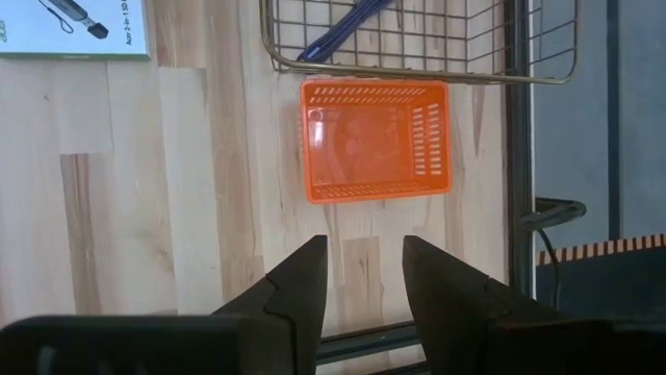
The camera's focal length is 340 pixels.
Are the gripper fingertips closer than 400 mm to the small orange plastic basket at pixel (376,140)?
yes
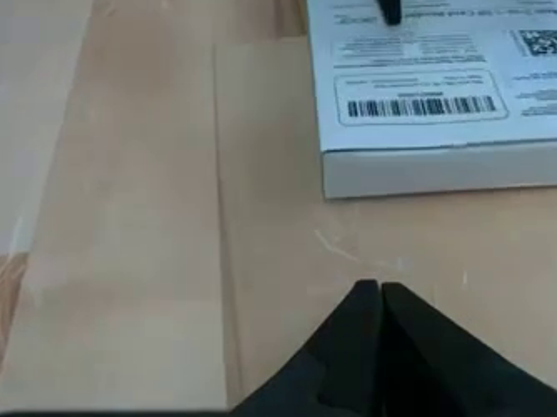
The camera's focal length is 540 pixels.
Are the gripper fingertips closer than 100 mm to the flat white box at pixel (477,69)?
yes
